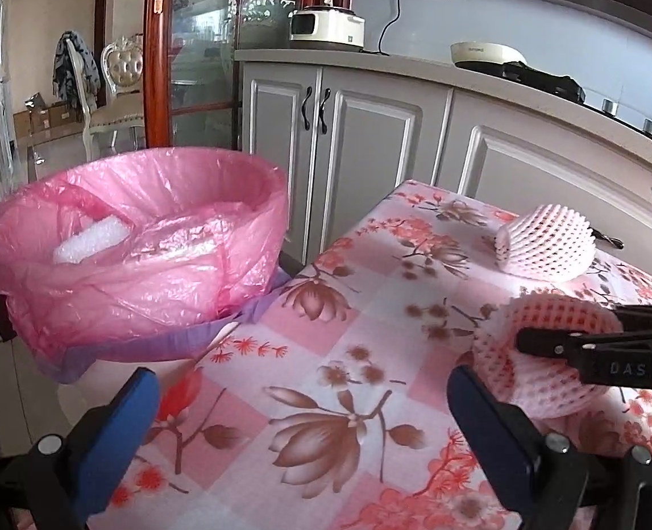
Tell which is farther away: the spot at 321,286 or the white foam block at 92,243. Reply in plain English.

The more distant is the spot at 321,286.

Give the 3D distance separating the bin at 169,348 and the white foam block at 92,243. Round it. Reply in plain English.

approx 0.08 metres

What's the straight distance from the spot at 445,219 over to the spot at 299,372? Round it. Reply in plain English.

0.30 metres or so.

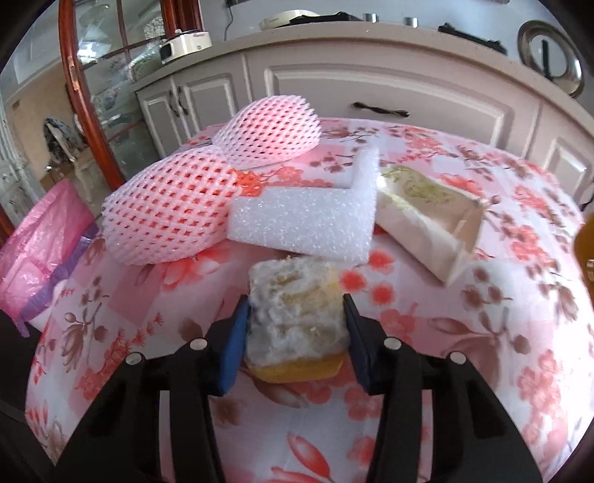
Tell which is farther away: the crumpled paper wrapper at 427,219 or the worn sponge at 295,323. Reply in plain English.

The more distant is the crumpled paper wrapper.

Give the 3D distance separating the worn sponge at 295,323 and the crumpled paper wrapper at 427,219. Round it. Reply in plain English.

approx 0.11 metres

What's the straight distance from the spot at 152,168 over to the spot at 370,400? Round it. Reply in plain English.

0.21 metres or so.

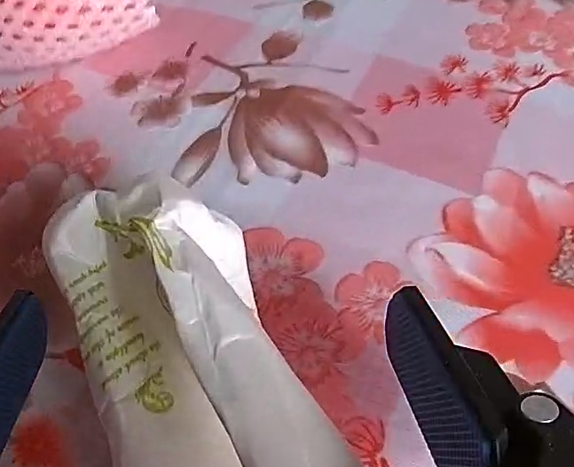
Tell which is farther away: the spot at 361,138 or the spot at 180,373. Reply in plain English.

The more distant is the spot at 361,138.

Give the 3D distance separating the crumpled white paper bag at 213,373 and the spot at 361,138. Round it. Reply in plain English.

approx 0.12 metres

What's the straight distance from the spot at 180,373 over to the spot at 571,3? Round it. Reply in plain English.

0.25 metres or so.

